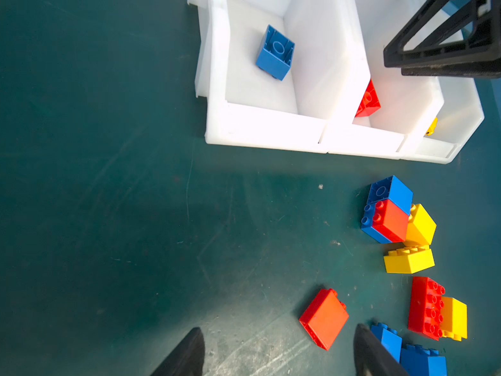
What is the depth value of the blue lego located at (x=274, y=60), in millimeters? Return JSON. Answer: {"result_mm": 217}
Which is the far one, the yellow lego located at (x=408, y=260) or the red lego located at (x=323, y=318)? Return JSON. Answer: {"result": "yellow lego"}
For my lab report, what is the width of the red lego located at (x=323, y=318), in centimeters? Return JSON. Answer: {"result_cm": 3.6}
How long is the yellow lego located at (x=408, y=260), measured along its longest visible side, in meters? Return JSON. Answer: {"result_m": 0.057}
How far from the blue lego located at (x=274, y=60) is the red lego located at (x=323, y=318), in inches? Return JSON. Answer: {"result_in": 9.4}
